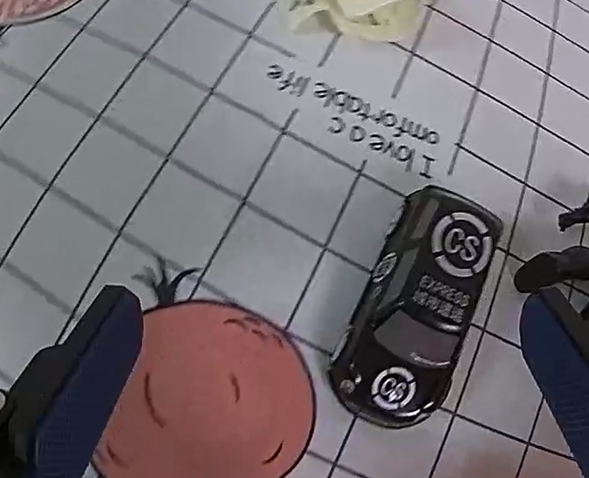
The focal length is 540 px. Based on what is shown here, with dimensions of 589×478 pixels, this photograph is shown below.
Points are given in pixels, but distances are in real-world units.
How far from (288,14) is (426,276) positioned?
11.6 cm

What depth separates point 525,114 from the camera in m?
0.194

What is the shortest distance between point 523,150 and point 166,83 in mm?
134

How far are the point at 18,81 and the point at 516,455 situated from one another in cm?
21.0

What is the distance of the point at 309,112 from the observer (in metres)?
0.180

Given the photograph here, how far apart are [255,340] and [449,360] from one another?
0.181 feet

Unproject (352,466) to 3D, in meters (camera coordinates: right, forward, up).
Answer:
(0.016, 0.147, -0.067)

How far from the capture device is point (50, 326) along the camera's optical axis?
0.147m

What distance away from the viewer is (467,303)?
0.136 meters

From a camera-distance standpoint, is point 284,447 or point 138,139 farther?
point 138,139

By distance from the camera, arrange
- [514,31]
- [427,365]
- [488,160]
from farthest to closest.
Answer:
[514,31], [488,160], [427,365]

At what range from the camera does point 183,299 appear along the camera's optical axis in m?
0.155

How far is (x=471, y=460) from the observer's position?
0.494 feet

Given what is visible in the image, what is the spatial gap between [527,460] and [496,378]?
31 millimetres

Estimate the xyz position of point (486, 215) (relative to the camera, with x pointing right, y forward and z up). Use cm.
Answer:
(5.5, 14.6, 0.6)

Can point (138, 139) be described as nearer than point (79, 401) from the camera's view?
No

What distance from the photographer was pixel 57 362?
0.282 feet

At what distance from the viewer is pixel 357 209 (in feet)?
0.563

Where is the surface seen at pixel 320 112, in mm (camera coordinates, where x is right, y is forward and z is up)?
(9, 181, 43)

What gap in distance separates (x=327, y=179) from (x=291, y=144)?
1.7cm

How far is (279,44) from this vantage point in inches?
7.38

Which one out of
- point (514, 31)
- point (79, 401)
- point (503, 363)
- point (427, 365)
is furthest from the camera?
point (514, 31)
